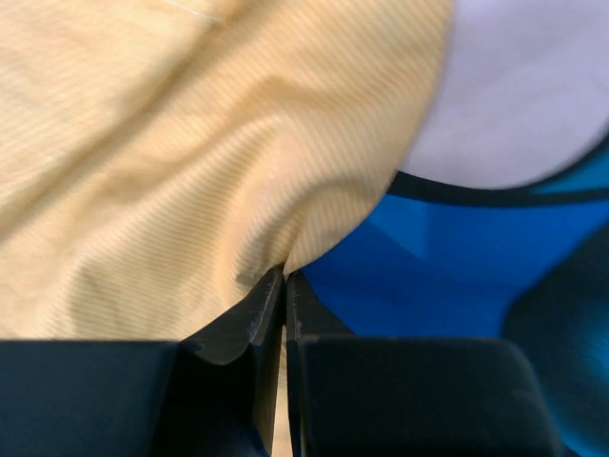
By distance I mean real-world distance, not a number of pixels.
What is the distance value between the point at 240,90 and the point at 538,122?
94 millimetres

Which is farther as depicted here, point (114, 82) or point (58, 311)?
point (58, 311)

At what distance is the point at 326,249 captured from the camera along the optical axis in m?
0.14

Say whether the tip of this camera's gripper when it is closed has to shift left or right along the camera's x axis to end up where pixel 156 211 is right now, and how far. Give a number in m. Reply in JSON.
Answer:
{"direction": "left", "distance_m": 0.047}

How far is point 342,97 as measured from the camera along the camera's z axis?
0.12m

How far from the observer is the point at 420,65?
4.39 inches

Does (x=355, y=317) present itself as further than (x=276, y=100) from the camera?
Yes

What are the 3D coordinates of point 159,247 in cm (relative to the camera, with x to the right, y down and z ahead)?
(-5.5, 0.5, 14.4)

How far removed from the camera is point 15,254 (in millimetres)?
161

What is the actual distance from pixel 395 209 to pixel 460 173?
24mm

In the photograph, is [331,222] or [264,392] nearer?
[264,392]

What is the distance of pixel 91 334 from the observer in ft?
0.53

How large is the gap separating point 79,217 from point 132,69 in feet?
0.21

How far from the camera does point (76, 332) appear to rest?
6.28 inches

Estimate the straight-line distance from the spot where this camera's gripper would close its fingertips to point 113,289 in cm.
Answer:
7.2

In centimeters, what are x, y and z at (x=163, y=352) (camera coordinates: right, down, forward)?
(-1.3, 1.1, 3.5)

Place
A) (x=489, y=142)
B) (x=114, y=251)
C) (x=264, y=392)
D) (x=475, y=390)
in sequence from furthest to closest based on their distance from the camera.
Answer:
(x=114, y=251) > (x=489, y=142) > (x=264, y=392) > (x=475, y=390)

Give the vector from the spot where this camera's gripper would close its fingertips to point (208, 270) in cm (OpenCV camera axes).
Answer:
(-3.2, -0.2, 0.3)

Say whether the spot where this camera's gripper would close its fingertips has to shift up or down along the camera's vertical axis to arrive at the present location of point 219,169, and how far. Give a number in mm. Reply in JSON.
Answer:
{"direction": "up", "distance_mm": 39}

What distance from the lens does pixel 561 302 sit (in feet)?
0.41

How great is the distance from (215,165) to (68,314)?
3.67 inches

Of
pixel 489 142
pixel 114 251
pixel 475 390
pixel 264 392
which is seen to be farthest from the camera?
pixel 114 251

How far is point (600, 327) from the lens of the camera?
0.12 metres

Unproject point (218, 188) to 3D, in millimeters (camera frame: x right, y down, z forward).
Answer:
(-29, -16, 134)

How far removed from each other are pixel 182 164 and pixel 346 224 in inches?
2.50

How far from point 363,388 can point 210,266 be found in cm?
12.7

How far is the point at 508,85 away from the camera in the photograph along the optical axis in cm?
11.0
